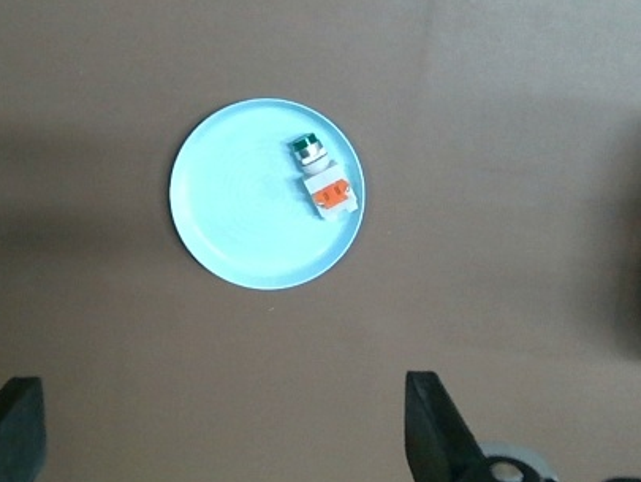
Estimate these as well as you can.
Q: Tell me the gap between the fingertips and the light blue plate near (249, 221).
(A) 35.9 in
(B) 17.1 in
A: B
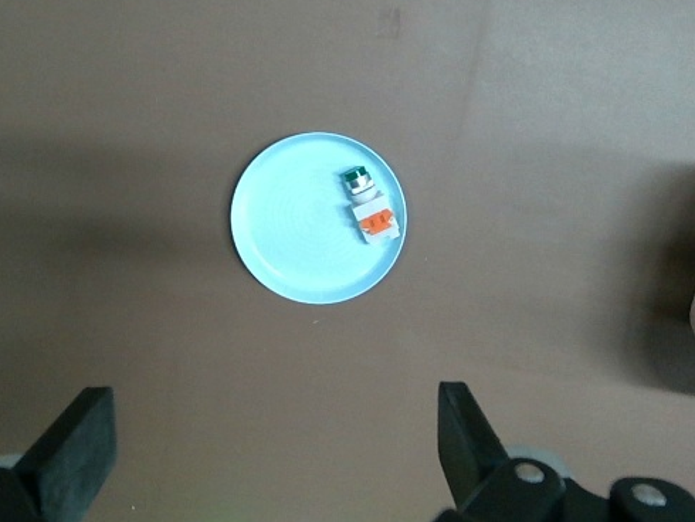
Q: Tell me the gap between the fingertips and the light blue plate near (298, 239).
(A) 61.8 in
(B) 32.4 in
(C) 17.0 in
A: C
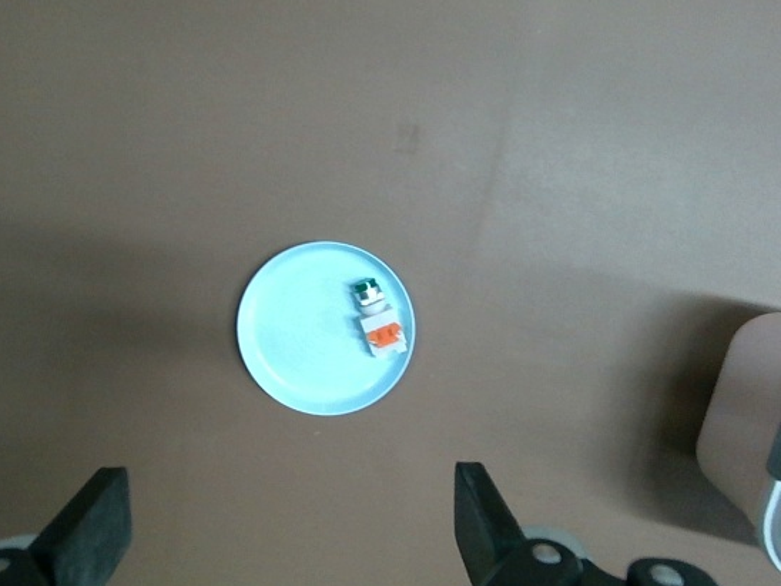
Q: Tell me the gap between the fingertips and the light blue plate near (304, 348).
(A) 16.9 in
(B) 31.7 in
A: A
